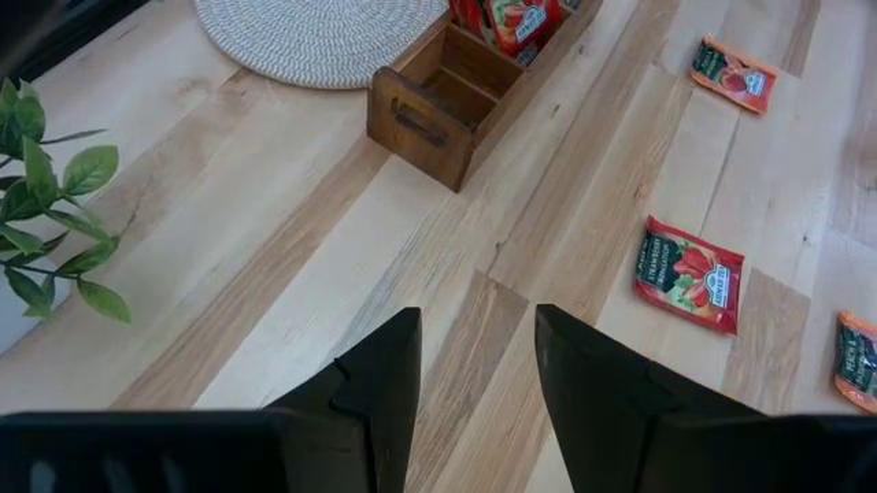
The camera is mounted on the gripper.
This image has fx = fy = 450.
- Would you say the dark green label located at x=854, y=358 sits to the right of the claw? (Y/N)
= Y
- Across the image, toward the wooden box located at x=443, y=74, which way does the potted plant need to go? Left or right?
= right
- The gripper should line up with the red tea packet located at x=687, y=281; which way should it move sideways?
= right
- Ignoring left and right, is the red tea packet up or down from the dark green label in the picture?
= up
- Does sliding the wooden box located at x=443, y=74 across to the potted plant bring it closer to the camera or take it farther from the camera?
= closer
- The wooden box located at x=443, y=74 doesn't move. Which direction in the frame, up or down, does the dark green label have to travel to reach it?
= up
